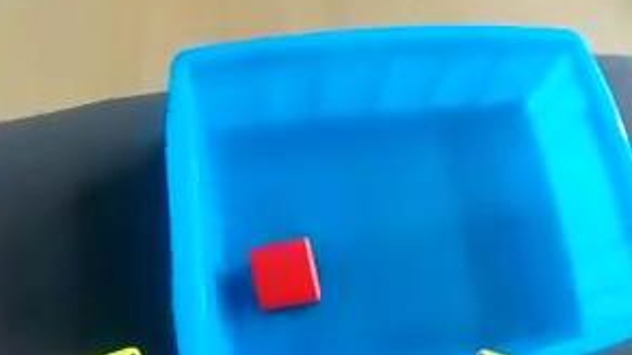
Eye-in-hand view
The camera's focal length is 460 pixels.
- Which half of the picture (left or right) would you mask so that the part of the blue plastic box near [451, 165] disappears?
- Right
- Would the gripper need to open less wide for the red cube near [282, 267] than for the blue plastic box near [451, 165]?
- Yes
